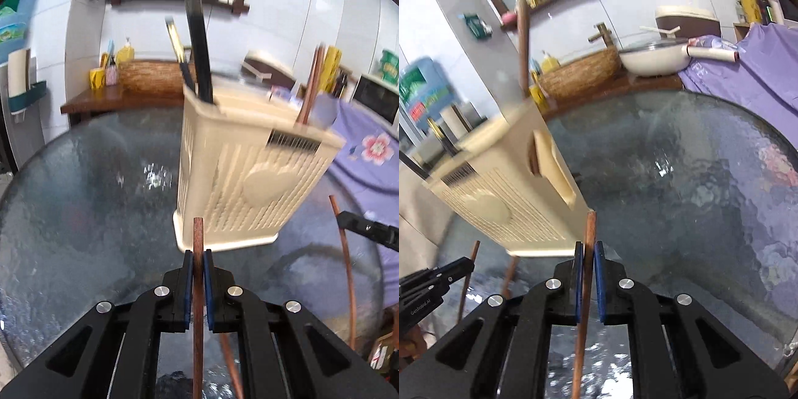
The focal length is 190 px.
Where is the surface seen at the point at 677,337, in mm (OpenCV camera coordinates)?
(29, 49, 50)

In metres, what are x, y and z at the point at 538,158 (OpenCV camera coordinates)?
(-0.046, -0.031, 0.138)

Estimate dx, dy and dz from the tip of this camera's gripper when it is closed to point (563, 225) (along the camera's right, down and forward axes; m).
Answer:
(-0.026, -0.012, 0.041)

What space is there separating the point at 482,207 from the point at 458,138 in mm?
784

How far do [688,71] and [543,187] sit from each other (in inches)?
25.90

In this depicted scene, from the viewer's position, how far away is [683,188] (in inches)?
8.42

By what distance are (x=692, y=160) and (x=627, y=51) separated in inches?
20.94

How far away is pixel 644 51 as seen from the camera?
1.512 feet

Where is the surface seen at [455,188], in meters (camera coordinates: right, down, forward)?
(-0.130, -0.010, 0.135)

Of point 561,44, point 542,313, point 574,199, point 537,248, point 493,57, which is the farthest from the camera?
point 561,44

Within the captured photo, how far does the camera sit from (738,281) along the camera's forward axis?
0.402 feet

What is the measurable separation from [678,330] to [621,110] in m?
0.472

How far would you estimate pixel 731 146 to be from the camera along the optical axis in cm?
22.6

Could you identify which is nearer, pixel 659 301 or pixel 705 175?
pixel 659 301

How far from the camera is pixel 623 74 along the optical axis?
71.6cm

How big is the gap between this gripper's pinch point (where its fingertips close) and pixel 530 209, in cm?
5.9

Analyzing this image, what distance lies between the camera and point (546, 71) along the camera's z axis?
87.5 centimetres

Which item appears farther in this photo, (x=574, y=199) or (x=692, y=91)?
(x=692, y=91)

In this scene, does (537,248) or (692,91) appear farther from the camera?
(692,91)

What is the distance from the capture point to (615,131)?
369 mm

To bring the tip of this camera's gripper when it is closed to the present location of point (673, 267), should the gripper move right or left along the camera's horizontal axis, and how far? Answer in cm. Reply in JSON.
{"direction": "right", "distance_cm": 7.7}

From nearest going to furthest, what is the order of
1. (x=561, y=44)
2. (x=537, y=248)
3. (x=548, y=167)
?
(x=548, y=167)
(x=537, y=248)
(x=561, y=44)

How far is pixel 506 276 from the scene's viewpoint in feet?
0.716

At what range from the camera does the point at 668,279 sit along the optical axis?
154 mm

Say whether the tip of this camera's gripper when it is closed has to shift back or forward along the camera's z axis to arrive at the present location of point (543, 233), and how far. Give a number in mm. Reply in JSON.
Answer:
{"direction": "forward", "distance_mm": 50}

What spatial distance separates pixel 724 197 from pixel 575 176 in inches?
9.01

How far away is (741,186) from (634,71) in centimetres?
61.0
